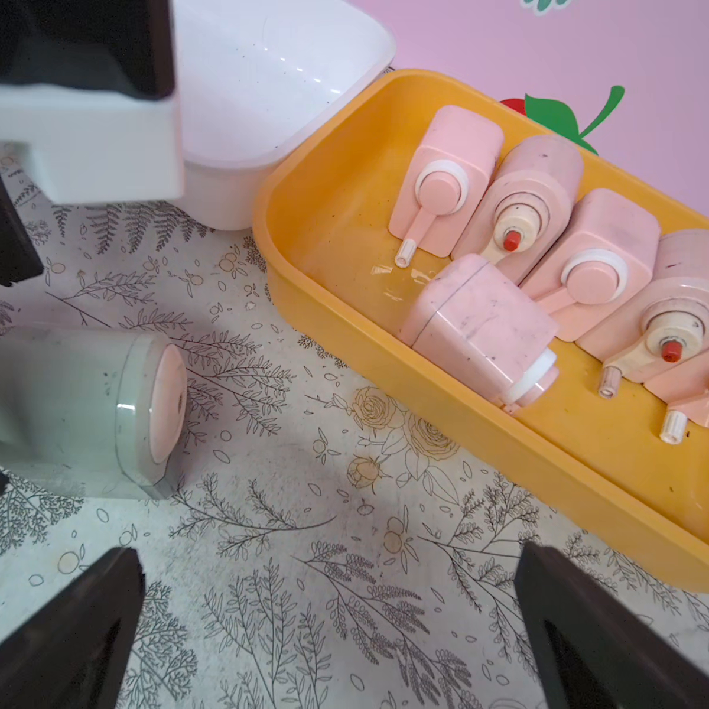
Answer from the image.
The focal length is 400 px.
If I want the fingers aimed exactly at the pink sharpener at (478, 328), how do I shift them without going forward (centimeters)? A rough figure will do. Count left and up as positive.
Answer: (-7, 1)
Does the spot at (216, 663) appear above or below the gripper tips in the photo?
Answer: below
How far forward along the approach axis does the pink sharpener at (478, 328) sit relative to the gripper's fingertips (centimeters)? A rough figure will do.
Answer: 12
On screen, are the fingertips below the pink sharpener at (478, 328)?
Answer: yes
